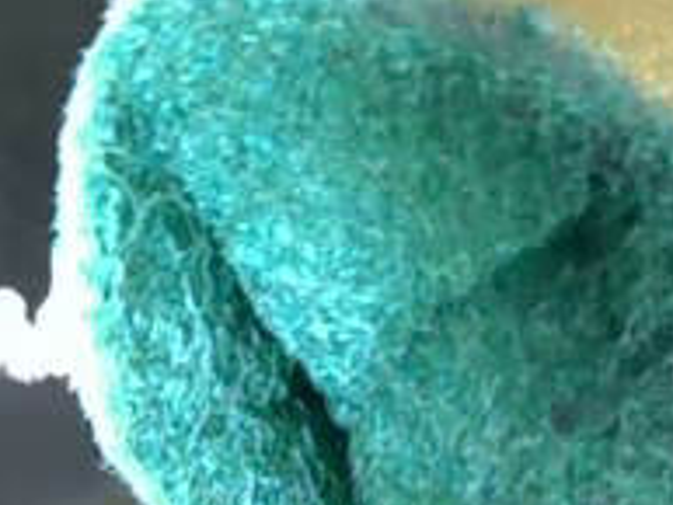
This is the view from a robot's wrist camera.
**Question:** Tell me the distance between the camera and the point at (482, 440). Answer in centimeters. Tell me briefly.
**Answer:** It's 7.2 cm away.

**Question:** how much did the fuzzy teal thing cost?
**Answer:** there's no way to tell its price from the photo.

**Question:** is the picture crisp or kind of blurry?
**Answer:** kind of blurry

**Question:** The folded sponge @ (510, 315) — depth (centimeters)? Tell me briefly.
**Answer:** About 7.1 cm from the camera.

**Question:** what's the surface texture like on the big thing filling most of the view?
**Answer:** rough and fibrous

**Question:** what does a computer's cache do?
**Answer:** it keeps recently or often used data close by so it can be fetched faster.

